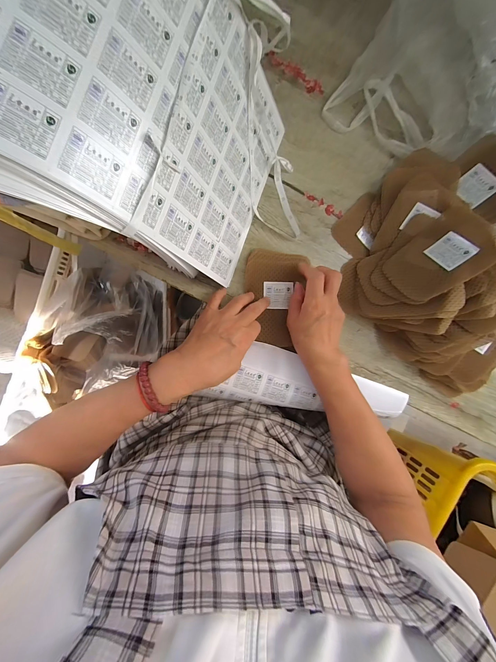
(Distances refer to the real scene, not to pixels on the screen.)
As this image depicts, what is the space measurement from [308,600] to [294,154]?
1.653 feet

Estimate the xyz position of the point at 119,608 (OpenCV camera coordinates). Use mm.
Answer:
(-73, 157, 147)

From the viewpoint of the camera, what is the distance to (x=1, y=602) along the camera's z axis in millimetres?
138

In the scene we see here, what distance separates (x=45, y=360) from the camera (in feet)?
2.06

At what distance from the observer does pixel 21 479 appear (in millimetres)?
230

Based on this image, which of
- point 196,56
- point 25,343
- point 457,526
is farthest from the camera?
point 457,526

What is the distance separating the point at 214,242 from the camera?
0.33 metres

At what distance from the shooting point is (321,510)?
233 mm

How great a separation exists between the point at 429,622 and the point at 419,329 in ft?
0.97

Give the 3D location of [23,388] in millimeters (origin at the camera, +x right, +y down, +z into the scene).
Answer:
(-575, 147, 661)

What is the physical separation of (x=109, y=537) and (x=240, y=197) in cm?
37.6

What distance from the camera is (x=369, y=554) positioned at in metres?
0.23

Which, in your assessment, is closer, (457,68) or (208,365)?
(208,365)

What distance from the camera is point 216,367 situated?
29.3 centimetres

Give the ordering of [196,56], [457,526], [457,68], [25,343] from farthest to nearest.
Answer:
[457,526] → [25,343] → [457,68] → [196,56]

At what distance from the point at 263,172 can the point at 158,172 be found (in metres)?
0.19

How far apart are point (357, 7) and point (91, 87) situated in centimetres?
47.4

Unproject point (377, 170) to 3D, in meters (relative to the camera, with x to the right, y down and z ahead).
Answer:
(0.209, -0.258, 0.415)

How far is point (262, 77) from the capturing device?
1.052ft

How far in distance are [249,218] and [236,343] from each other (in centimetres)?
19.5

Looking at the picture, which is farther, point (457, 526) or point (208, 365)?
point (457, 526)

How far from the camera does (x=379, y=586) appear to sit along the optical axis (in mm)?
205

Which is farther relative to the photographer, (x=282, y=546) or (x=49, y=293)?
(x=49, y=293)
